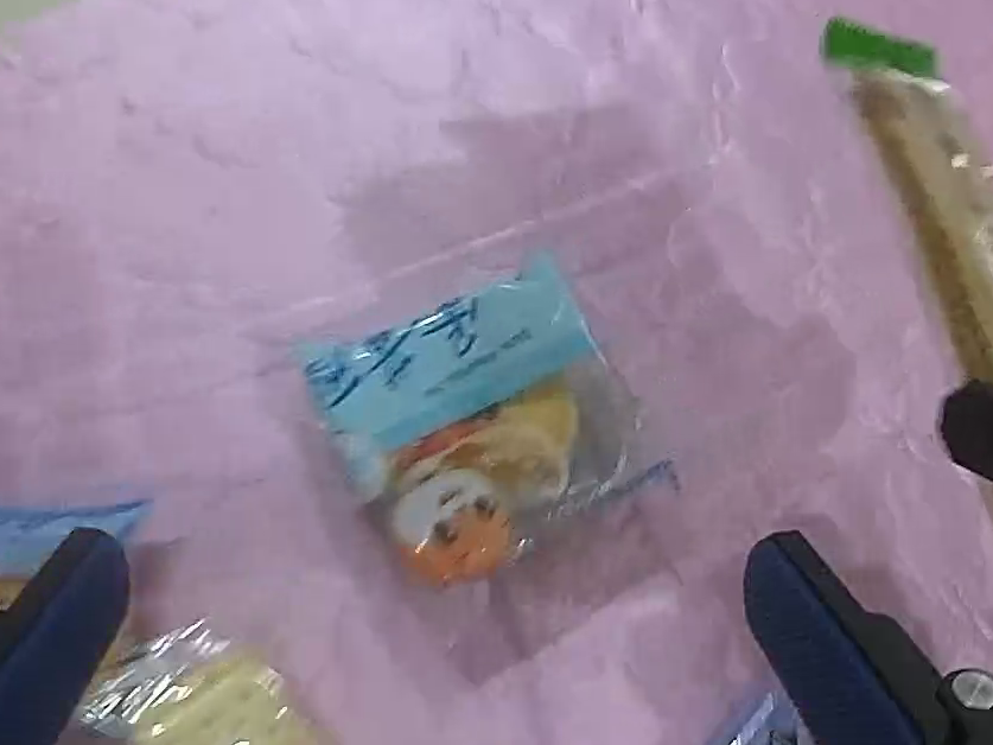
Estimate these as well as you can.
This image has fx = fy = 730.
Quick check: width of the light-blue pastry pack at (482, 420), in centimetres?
About 7 cm.

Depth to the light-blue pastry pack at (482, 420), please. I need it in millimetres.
About 171 mm.

